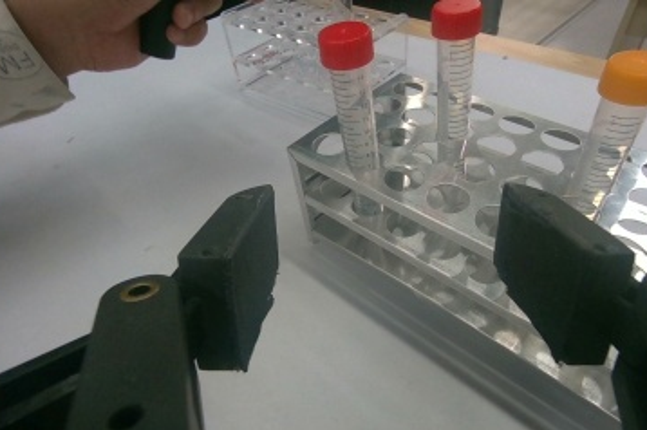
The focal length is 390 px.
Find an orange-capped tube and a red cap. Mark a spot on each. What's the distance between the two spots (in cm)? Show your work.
Orange-capped tube: at (640, 71), depth ≈ 12.9 cm
Red cap: at (344, 40), depth ≈ 14.5 cm
Difference in the image plane ≈ 10.0 cm
Depth difference = 14.5 − 12.9 = 1.6 cm
Distance = √(difference in the image plane² + depth difference²) = √(10.0² + 1.6²) = 10.1 cm
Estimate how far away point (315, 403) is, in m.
0.184
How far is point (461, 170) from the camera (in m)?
0.183
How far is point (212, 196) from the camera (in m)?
0.292
